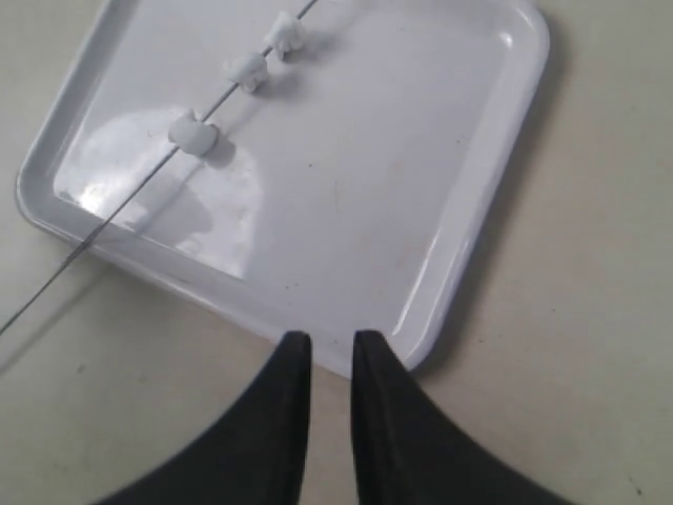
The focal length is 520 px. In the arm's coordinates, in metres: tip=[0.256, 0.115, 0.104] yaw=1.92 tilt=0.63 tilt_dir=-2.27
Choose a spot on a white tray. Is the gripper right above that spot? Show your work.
White tray: pixel (328, 223)
Going straight down, the gripper lands at: (414, 351)
Error right in the picture ≈ -0.043 m
Error up in the picture ≈ 0.059 m
Picture right, in the arm's axes = (cos(yaw), sin(yaw)) = (cos(1.92), sin(1.92)) = (-0.342, 0.940)
Picture up, in the arm's axes = (-sin(yaw), cos(yaw)) = (-0.940, -0.342)
Move = error right * picture right + error up * picture up = -0.043 * (-0.342, 0.940) + 0.059 * (-0.940, -0.342) = (-0.041, -0.061) m
Goal = tip + move = (0.256, 0.115) + (-0.041, -0.061) = (0.215, 0.054) m
Length of the move = sqrt((-0.041)^2 + (-0.061)^2) = 0.073 m
Lined up (within 0.02 m)? 0.073 >= 0.02, so no
